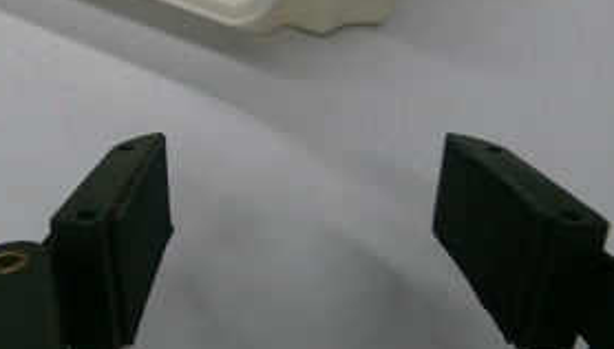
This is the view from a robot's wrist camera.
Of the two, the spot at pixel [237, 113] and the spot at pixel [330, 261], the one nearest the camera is the spot at pixel [330, 261].
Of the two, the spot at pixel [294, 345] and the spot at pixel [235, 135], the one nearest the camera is the spot at pixel [294, 345].
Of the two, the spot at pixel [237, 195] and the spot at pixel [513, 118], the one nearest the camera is the spot at pixel [237, 195].
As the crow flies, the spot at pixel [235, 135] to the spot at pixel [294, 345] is six centimetres.
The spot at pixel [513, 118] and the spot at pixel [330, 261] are eight centimetres apart.
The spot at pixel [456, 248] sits ten centimetres from the camera.
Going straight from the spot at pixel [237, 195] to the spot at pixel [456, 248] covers five centimetres.
